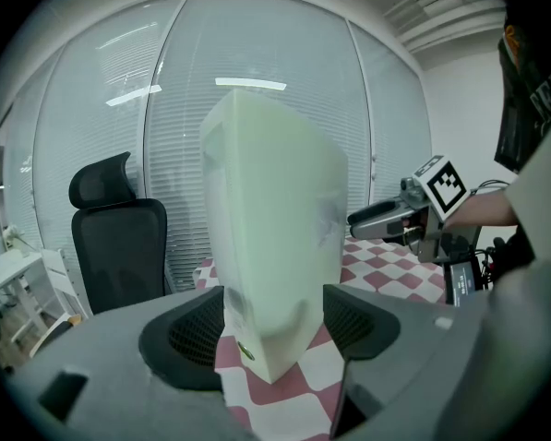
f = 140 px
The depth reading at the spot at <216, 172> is 7.1cm.
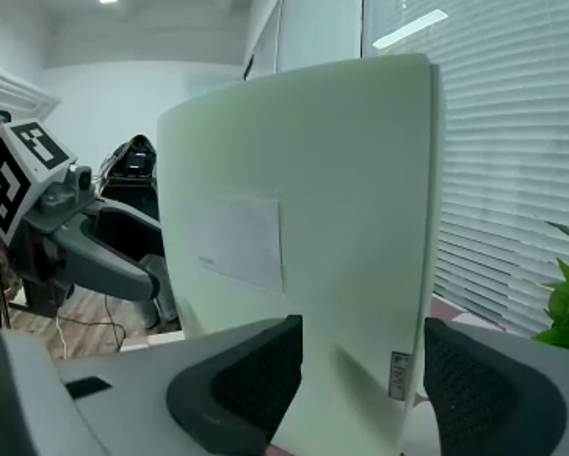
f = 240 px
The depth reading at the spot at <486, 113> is 29.6cm.
